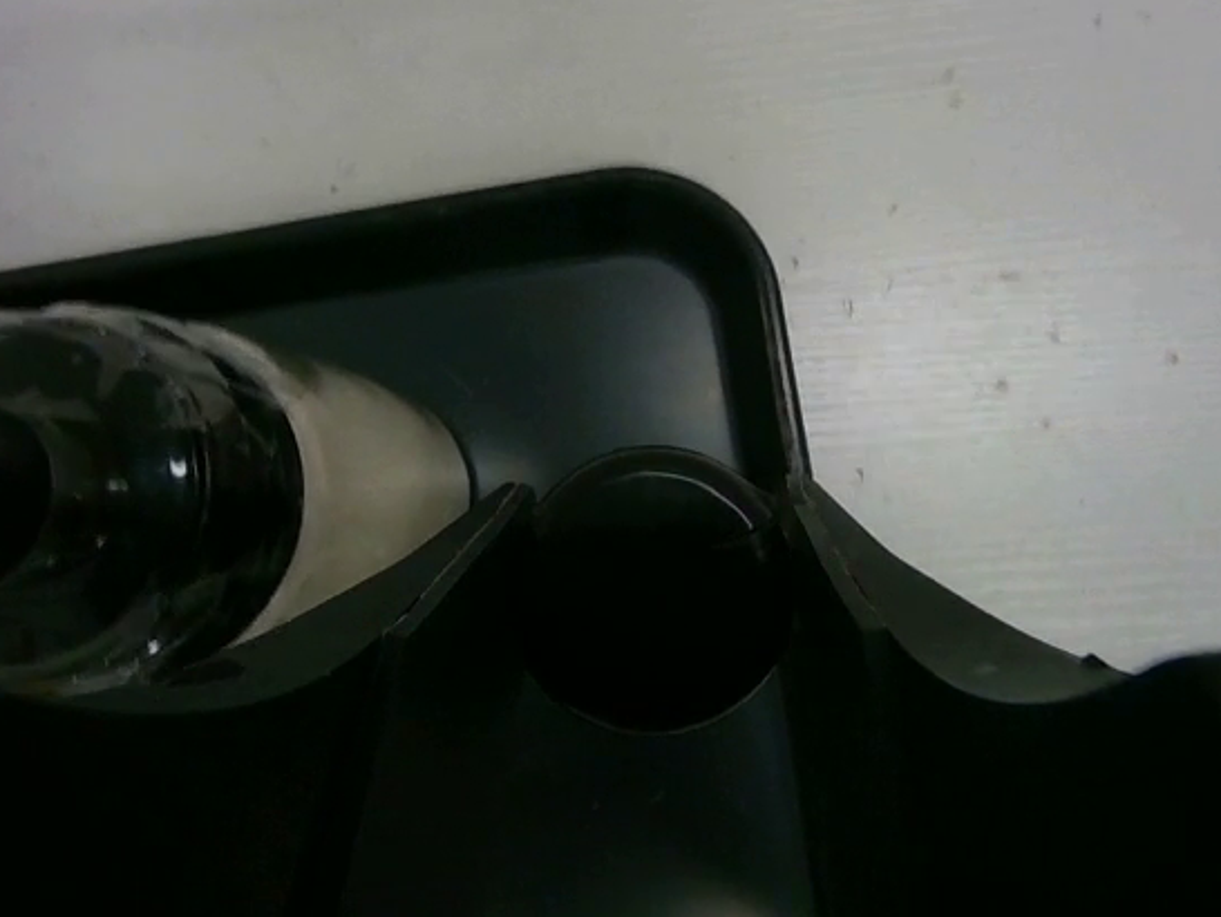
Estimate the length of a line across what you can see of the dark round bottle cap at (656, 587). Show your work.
Physical size ≈ 4.0 cm
Endpoints: (656, 446), (656, 732)
Apparent size = 732 − 446 = 286 px
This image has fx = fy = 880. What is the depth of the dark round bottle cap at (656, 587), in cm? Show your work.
Distance = focal length × physical size ÷ apparent size = 880 × 4.0 ÷ 286 = 12.3 cm
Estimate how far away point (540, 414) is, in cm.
23.3
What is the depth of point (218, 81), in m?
0.251
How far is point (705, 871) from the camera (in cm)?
21.6
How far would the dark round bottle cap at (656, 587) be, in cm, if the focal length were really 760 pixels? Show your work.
Distance = focal length × physical size ÷ apparent size = 760 × 4.0 ÷ 286 = 10.6 cm
